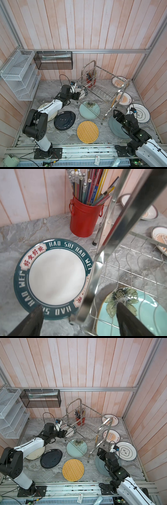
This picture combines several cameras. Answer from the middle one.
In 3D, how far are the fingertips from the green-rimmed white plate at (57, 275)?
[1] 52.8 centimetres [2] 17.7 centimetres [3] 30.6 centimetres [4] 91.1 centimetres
[2]
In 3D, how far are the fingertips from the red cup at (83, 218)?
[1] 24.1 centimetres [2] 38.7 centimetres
[1]
